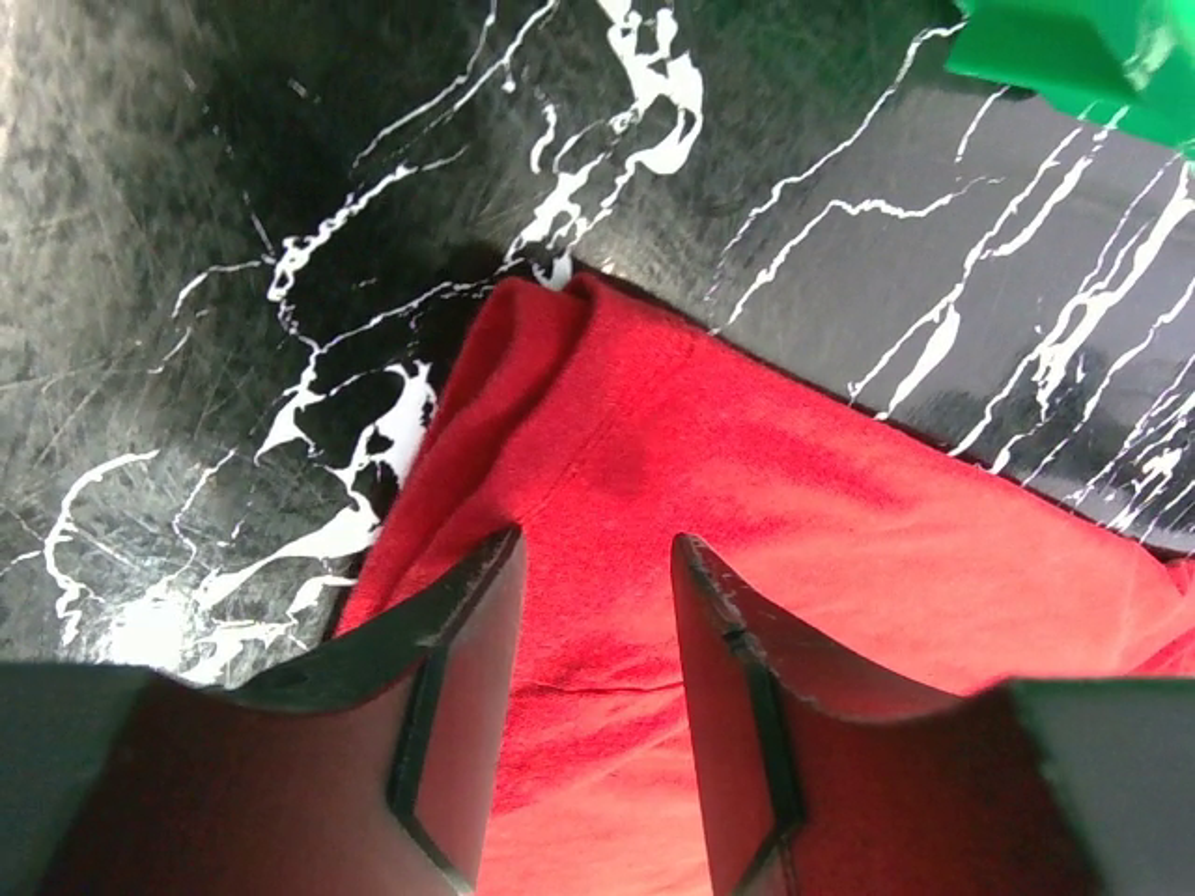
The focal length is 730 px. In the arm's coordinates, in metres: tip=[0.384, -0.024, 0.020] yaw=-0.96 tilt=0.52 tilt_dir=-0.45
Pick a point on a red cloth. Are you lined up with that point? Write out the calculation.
Red cloth: pixel (604, 428)
Where the gripper would land: (572, 522)
Gap right in the picture ≈ 0.007 m
Gap up in the picture ≈ 0.022 m
Picture right, in the arm's axes = (cos(yaw), sin(yaw)) = (cos(-0.96), sin(-0.96)) = (0.574, -0.819)
Picture up, in the arm's axes = (-sin(yaw), cos(yaw)) = (0.819, 0.574)
Move = gap right × picture right + gap up × picture up = 0.007 × (0.574, -0.819) + 0.022 × (0.819, 0.574) = (0.022, 0.007) m
New position = tip + move = (0.384, -0.024) + (0.022, 0.007) = (0.406, -0.017) m
Distance to move = √(0.022² + 0.007²) = 0.023 m
Lined up (within 0.02 m)? 0.023 ≥ 0.02, so no
